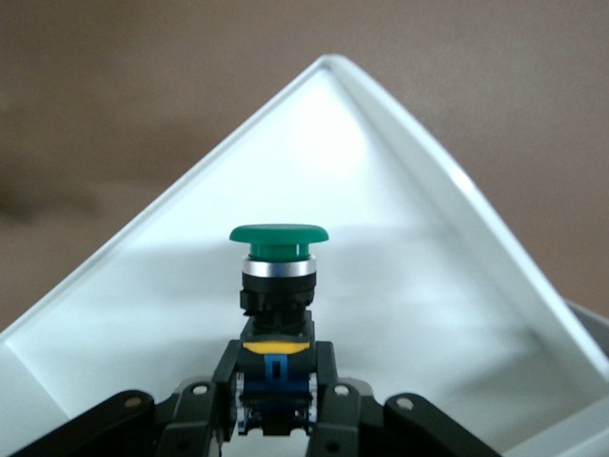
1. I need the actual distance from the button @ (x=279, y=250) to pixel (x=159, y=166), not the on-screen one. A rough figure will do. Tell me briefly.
Roughly 7 inches in a straight line.
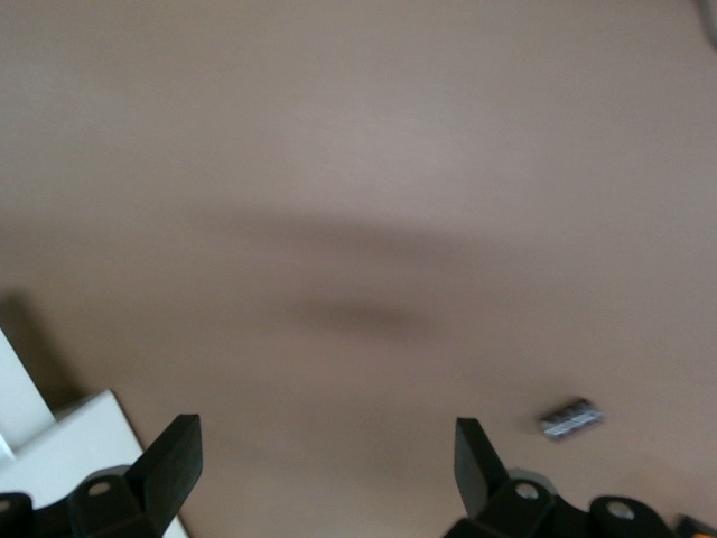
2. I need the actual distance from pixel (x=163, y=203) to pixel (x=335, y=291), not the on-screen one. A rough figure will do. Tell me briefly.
Roughly 9 inches in a straight line.
